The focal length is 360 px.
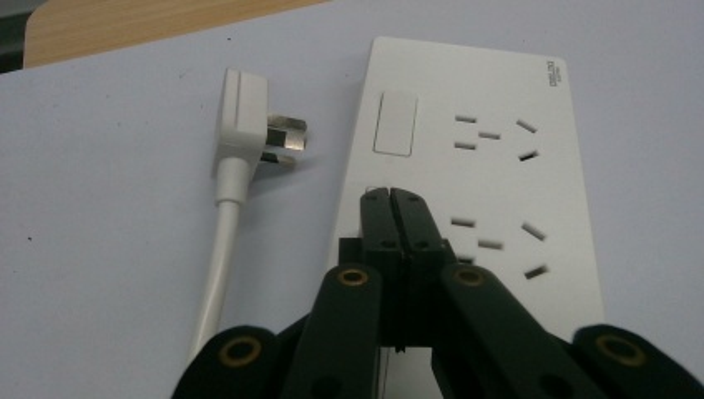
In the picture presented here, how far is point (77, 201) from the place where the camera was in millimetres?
150

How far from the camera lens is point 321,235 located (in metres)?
0.144

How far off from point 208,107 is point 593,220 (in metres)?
0.179

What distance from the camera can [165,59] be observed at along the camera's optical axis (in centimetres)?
18.7

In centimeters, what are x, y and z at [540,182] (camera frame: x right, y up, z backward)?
(6.6, 0.6, -12.7)

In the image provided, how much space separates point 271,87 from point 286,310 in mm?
109

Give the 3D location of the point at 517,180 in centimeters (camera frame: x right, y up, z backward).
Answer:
(5.8, 0.7, -12.7)

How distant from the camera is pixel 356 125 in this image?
139mm

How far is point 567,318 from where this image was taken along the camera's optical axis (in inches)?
4.17

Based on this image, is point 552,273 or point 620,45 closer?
point 552,273

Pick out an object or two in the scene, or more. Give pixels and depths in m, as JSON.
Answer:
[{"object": "white plug", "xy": [249, 132], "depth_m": 0.127}, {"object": "white power strip", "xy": [474, 157], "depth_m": 0.131}]

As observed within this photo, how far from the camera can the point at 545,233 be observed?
0.387 ft

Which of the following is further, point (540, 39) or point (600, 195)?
point (540, 39)

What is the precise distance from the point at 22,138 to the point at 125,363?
4.67 inches

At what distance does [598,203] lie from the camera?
0.496 feet

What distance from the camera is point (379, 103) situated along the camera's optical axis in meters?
0.143

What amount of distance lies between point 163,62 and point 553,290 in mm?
203

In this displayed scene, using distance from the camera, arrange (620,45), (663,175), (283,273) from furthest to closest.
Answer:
(620,45) > (663,175) > (283,273)
